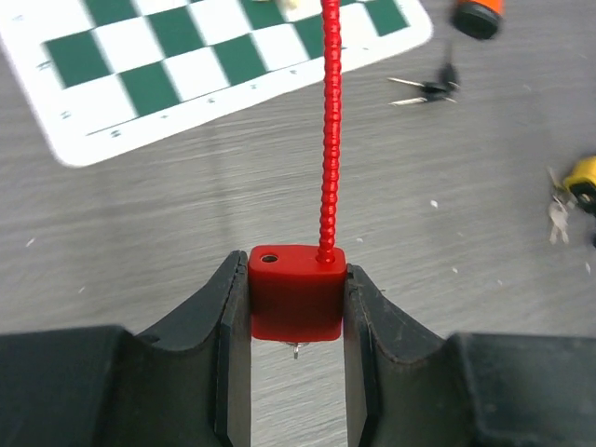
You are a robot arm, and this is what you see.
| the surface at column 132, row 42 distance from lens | 30.7 centimeters. |
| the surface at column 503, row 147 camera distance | 38.7 centimeters. |
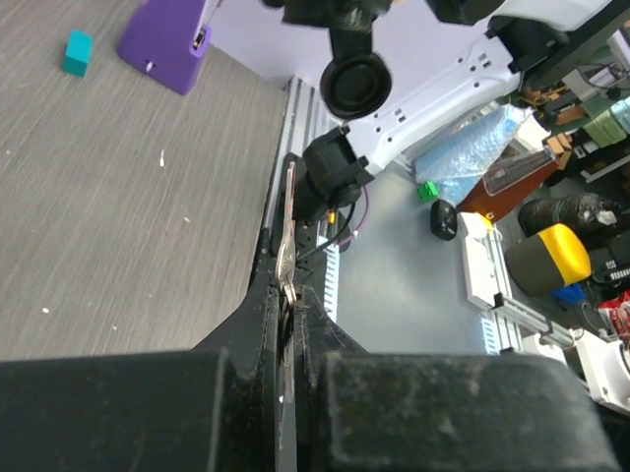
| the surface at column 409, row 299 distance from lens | 70.6 centimeters. |
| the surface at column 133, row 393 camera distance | 3.2 centimeters. |
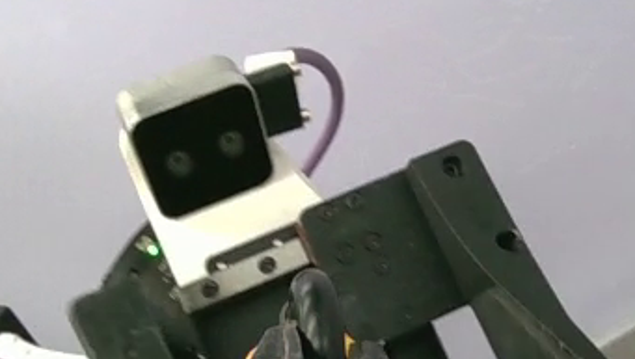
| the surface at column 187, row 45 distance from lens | 70.1 centimeters. |
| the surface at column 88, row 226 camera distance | 75.7 centimeters. |
